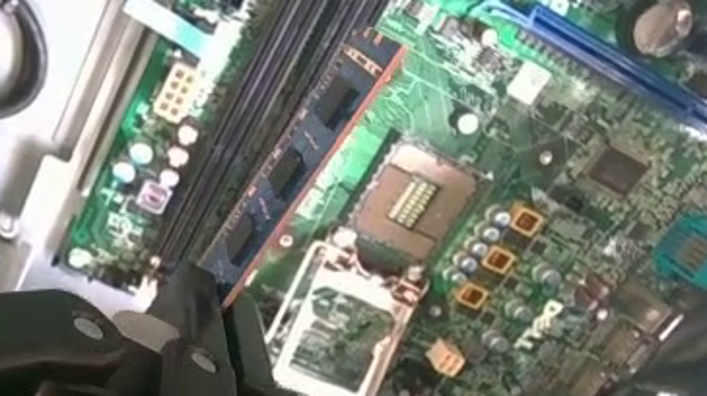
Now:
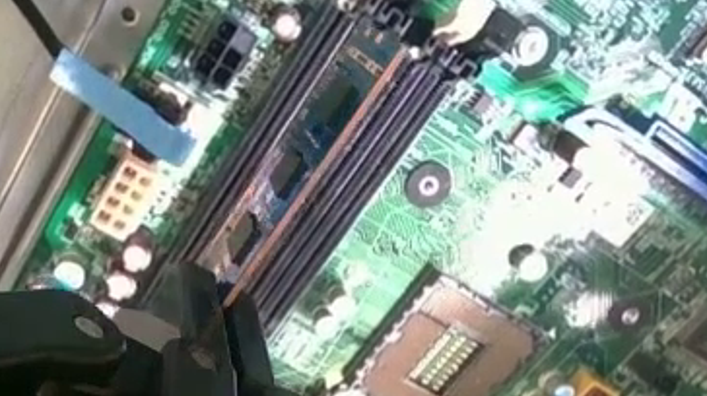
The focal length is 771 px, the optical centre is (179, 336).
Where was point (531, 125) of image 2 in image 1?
[453, 19]
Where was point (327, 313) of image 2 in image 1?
[324, 172]
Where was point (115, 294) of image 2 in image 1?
[174, 162]
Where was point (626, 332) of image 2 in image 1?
[545, 171]
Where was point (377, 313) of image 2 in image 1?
[360, 169]
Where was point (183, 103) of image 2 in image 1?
[212, 23]
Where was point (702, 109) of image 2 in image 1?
out of view
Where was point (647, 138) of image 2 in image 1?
[532, 20]
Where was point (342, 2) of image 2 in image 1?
out of view
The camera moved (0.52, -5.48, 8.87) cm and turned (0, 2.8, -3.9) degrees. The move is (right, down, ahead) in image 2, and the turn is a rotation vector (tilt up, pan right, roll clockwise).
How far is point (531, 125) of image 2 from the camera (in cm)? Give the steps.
Same point in image 1: (453, 19)
Lens distortion: small
Without the rotation = (453, 19) rotated by (0, -2.8, 3.9) degrees = (432, 42)
Shift in x = 432 − 531 = -99 px
Pixels from centre = 432 − 179 = 253 px
Depth = (focal length × move right − pixels from centre × move ahead) ÷ shift = (771 × 0.52 − 253 × 8.87) ÷ (-99) = (400.92 − 2244.11) ÷ (-99) = -1843.19 ÷ (-99) = 18.6 cm
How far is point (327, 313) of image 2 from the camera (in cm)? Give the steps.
Same point in image 1: (324, 172)
Lens distortion: small
Without the rotation = (324, 172) rotated by (0, -2.8, 3.9) degrees = (296, 182)
Shift in y = 182 − 313 = -131 px
Pixels from centre = 182 − 336 = -154 px
Depth = (focal length × move down − pixels from centre × move ahead) ÷ shift = (771 × (-5.48) − (-154) × 8.87) ÷ (-131) = (-4225.08 − (-1365.98)) ÷ (-131) = -2859.1 ÷ (-131) = 21.8 cm
